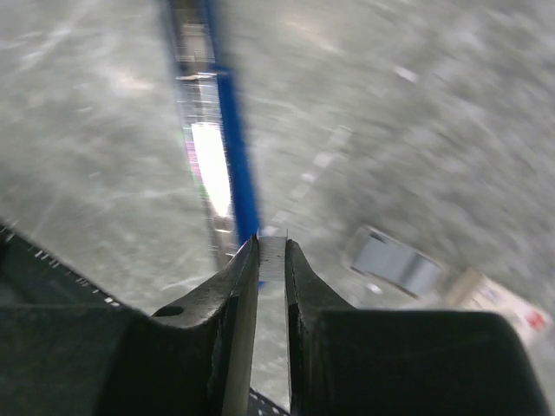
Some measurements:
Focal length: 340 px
[INFO] the spot at (176, 355) z distance from camera: 4.8 cm
[INFO] the spot at (93, 175) z distance from camera: 24.2 cm
[INFO] the spot at (316, 243) z distance from camera: 23.7 cm
[INFO] the spot at (320, 115) z distance from camera: 21.3 cm
